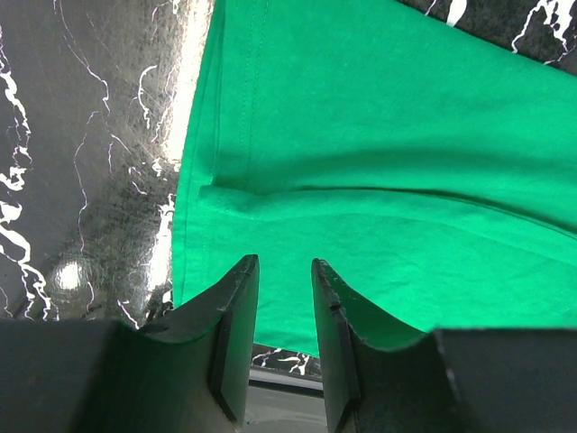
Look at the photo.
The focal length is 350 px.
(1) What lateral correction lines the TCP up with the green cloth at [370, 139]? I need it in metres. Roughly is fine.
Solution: right: 0.05 metres
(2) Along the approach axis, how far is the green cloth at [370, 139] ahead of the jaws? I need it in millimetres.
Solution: 102 millimetres
